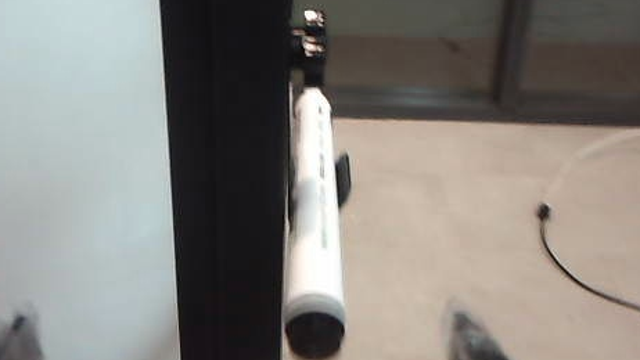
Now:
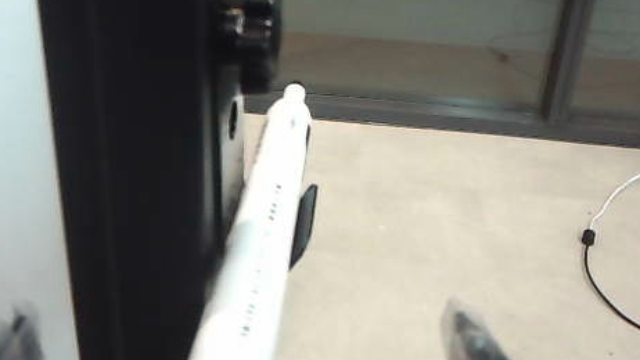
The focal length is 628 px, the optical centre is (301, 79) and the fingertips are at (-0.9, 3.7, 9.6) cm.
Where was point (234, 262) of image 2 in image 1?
[307, 205]
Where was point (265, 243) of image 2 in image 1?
[323, 193]
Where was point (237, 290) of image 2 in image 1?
[313, 221]
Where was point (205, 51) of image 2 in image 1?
[288, 61]
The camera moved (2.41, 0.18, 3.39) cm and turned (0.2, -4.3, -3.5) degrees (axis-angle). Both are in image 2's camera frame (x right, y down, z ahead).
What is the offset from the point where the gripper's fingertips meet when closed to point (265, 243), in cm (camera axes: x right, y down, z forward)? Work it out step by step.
In image 1: (323, 193)
Lens distortion: small
Without the rotation = (323, 193) rotated by (-0.2, 4.3, 3.5) degrees = (363, 198)
Parallax in x = 363 - 265 = 98 px
Pixels from centre = 363 - 301 = 62 px
Depth = (focal length · move right - pixels from centre · move ahead) / parallax = (628 · 2.41 - 62 · 3.39) / 98 = (1513.48 - 210.18) / 98 = 1303.3 / 98 = 13.3 cm
Right of the camera = (x - centre x) · depth / focal length = (265 - 301) · 13.3 / 628 = -0.8 cm
Down from the camera = (y - centre y) · depth / focal length = (243 - 79) · 13.3 / 628 = 3.5 cm
From the fingertips = (right, down, depth) - fingertips = (-0.8, 3.5, 13.3) - (-0.9, 3.7, 9.6) = (0.1, -0.2, 3.7) cm
Between the fingers? no
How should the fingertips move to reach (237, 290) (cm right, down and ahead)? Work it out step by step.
In image 1: (313, 221)
Lens distortion: small
Without the rotation = (313, 221) rotated by (-0.2, 4.3, 3.5) degrees = (351, 226)
Parallax in x = 351 - 237 = 114 px
Pixels from centre = 351 - 301 = 50 px
Depth = (focal length · move right - pixels from centre · move ahead) / parallax = (628 · 2.41 - 50 · 3.39) / 114 = (1513.48 - 169.5) / 114 = 1343.98 / 114 = 11.8 cm
Right of the camera = (x - centre x) · depth / focal length = (237 - 301) · 11.8 / 628 = -1.2 cm
Down from the camera = (y - centre y) · depth / focal length = (290 - 79) · 11.8 / 628 = 4.0 cm
From the fingertips = (right, down, depth) - fingertips = (-1.2, 4.0, 11.8) - (-0.9, 3.7, 9.6) = (-0.3, 0.3, 2.2) cm
Between the fingers? no
